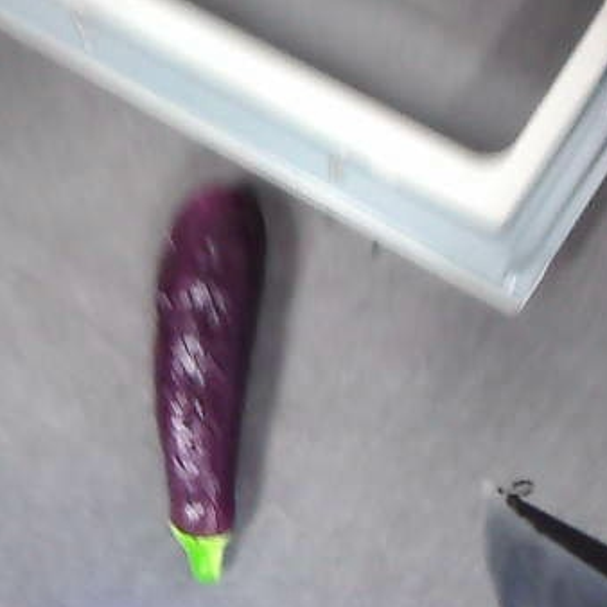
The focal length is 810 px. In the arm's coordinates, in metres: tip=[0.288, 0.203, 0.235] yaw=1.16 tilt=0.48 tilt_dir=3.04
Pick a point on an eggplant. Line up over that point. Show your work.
Eggplant: at (209, 376)
Where the gripper would land: (288, 455)
Error right in the image ≈ -0.030 m
Error up in the image ≈ 0.033 m
Image right, in the arm's axes = (cos(yaw), sin(yaw)) = (cos(1.16), sin(1.16)) = (0.399, 0.917)
Image up, in the arm's axes = (-sin(yaw), cos(yaw)) = (-0.917, 0.399)
Move = error right × image right + error up × image up = -0.030 × (0.399, 0.917) + 0.033 × (-0.917, 0.399) = (-0.042, -0.014) m
Goal = tip + move = (0.288, 0.203) + (-0.042, -0.014) = (0.246, 0.189) m
Distance to move = √((-0.042)² + (-0.014)²) = 0.044 m
Lined up already (within 0.02 m)? 0.044 ≥ 0.02, so no
